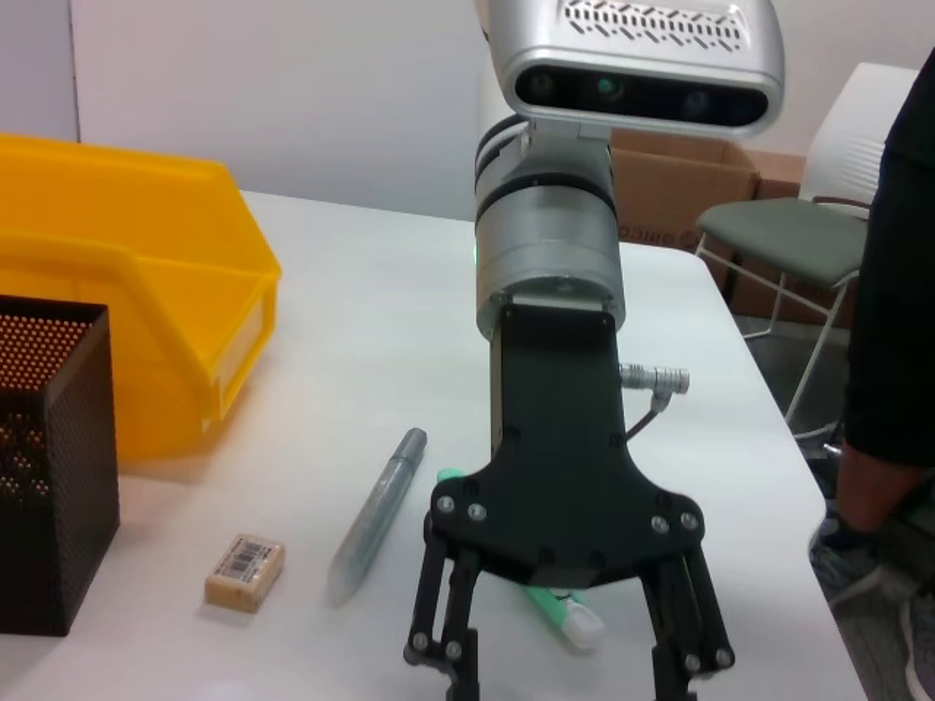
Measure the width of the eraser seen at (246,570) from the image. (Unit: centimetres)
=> Approximately 2.4 cm.
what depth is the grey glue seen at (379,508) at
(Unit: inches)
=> Approximately 16.6 in.
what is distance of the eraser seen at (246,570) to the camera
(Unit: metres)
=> Approximately 0.373 m.
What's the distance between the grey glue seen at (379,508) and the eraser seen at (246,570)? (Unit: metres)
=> Approximately 0.072 m.
